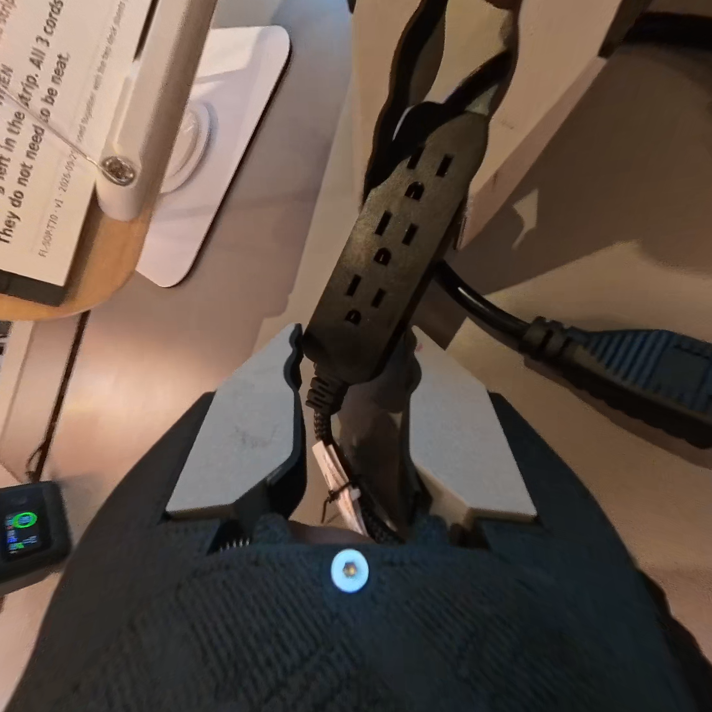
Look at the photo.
Q1. How far into the scene is the spot at (257, 515), counting from the camera? In m, please. Answer in JSON.
A1. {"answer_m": 0.07}

Q2. I need to know which of the spot at (301, 520) and the spot at (483, 292) is farther from the camera. Answer in JSON.
A2. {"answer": "spot at (301, 520)"}

Q3. What's the distance to the spot at (150, 110) from the camera position? In m, please. Answer in JSON.
A3. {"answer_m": 0.14}

Q4. Can you tell if the spot at (340, 495) is closer to the camera than the spot at (284, 221)? Answer in JSON.
A4. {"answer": true}

Q5. Given 0.2 meters, is the spot at (63, 303) nearer the camera than that? Answer in JSON.
A5. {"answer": true}

